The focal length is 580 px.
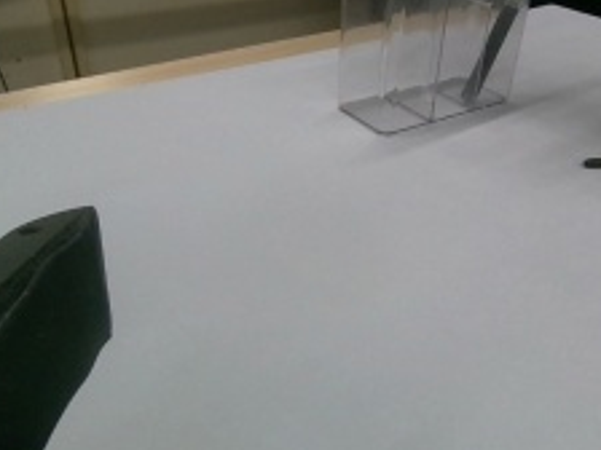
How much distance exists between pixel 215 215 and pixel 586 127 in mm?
272

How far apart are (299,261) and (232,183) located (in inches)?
3.18

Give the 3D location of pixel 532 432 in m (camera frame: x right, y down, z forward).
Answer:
(0.081, 0.072, 0.203)

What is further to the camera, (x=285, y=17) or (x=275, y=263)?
(x=285, y=17)

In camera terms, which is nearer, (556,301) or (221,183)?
(556,301)

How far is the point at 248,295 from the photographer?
26.0 centimetres

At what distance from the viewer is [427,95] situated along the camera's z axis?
1.275 ft

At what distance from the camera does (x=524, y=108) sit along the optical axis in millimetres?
429

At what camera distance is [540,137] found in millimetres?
390

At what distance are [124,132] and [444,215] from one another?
217mm

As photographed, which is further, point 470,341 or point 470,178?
point 470,178

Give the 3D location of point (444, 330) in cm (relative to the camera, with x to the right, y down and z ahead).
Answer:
(6.0, 4.4, 24.3)

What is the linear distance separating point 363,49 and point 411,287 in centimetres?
18.2

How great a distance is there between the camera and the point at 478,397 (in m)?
0.216

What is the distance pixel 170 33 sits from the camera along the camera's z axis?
159.5 cm

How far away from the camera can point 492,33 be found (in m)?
0.391

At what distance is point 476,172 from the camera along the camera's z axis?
35.1cm
